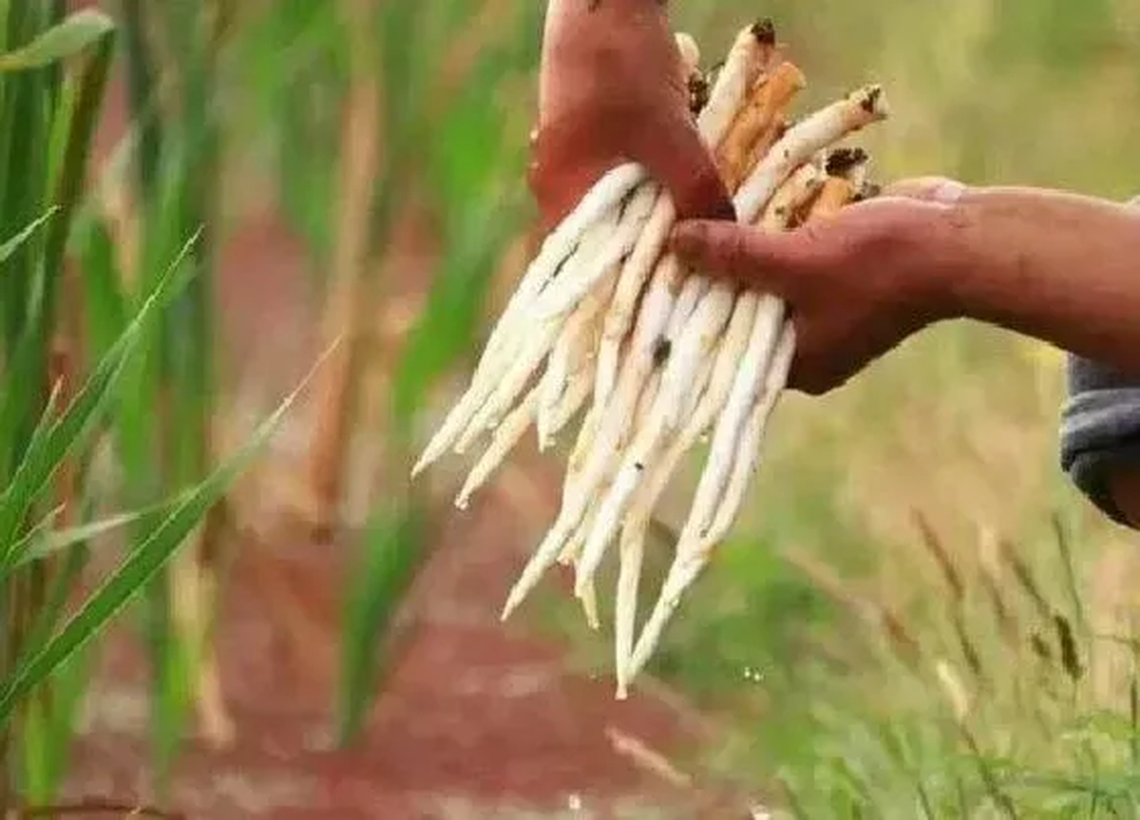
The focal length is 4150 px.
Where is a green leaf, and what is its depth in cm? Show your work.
Pixel: (375, 607)
Endpoints: (340, 741), (402, 507)
Size in pixels = sqrt((402 - 340)^2 + (741 - 507)^2) = 242 px
Physical size: about 23.6 cm
Depth = focal length * physical size / size in pixels = 4150 * 23.6 / 242 = 404.7 cm
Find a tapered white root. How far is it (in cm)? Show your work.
Pixel: (654, 342)
Endpoints: (507, 611), (770, 31)
Size in pixels = sqrt((770 - 507)^2 + (611 - 31)^2) = 637 px
Physical size: about 40.3 cm
Depth = focal length * physical size / size in pixels = 4150 * 40.3 / 637 = 262.6 cm
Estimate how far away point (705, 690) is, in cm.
462.9
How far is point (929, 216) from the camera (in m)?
2.526
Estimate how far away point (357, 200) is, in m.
4.422
